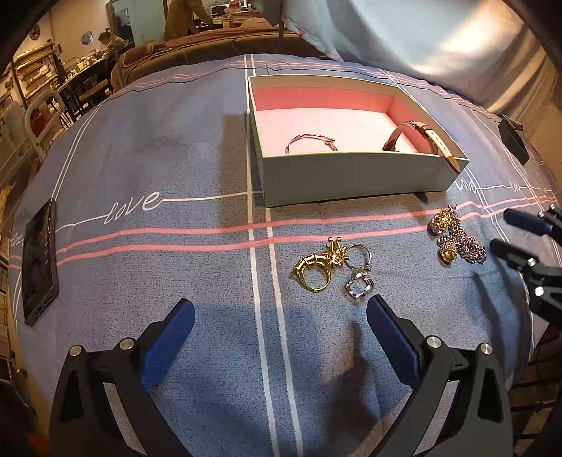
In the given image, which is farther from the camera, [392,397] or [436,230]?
[436,230]

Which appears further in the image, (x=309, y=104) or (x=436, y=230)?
(x=309, y=104)

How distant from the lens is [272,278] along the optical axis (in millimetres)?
136

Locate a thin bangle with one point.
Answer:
[311,141]

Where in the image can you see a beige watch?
[429, 136]

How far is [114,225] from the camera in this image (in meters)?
0.146

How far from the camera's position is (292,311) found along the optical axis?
4.92 inches

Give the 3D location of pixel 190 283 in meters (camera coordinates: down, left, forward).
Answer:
(0.031, 0.059, 0.130)

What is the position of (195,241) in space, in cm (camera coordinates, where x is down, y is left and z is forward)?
(0.4, 6.1, 14.5)

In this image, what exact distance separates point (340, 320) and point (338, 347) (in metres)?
0.017

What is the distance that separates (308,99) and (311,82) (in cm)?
2.5

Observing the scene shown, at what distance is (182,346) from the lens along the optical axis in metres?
0.109

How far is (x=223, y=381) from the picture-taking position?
10.0cm

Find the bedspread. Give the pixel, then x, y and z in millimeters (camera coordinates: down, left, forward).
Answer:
[158, 168], at (-66, 120, 179)

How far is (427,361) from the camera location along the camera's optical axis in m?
0.056

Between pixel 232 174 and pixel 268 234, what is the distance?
67mm

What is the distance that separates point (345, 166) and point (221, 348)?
0.454 ft

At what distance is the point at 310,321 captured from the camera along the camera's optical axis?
122 mm

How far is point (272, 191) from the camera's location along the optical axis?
0.476ft

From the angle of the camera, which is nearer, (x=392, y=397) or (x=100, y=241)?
(x=392, y=397)
